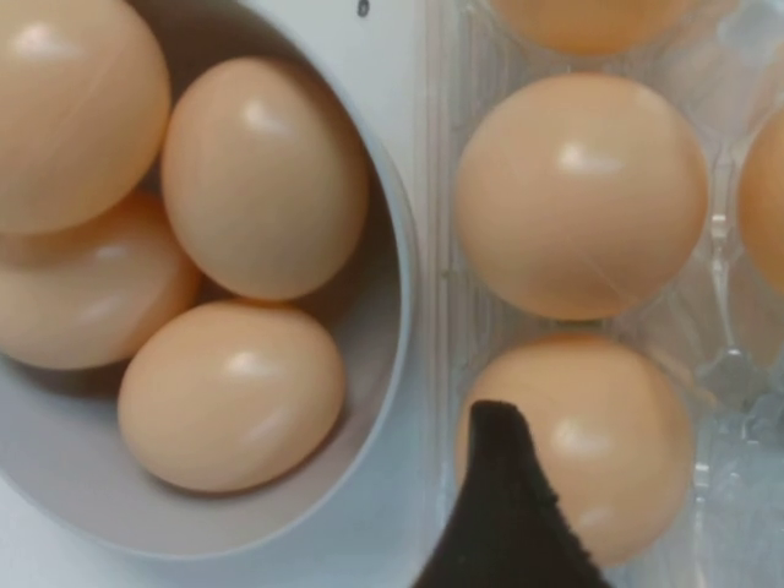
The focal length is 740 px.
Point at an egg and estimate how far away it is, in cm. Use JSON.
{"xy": [576, 447], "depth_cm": 13.6}
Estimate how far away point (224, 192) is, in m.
0.154
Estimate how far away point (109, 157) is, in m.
0.149
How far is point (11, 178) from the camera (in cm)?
14.4
